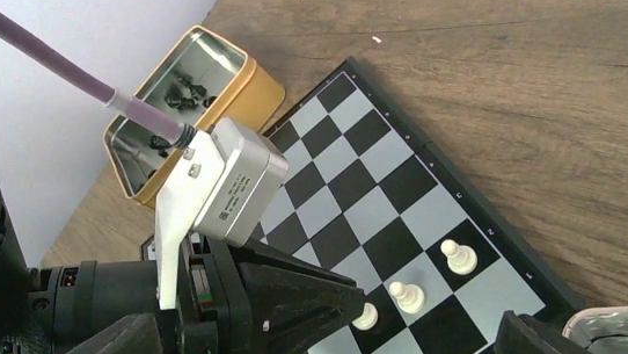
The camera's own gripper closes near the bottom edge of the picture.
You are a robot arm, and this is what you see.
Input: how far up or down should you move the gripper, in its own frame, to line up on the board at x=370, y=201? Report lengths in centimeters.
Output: You'd move 7.3 cm down.
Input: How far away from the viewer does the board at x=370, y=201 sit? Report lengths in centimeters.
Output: It's 30.8 cm away.
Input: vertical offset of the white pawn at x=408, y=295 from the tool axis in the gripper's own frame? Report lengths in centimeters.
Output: Move 9.1 cm down.
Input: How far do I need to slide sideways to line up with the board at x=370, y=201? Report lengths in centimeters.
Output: That's 3.0 cm to the right.
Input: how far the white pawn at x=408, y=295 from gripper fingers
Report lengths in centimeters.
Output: Roughly 16.2 cm.
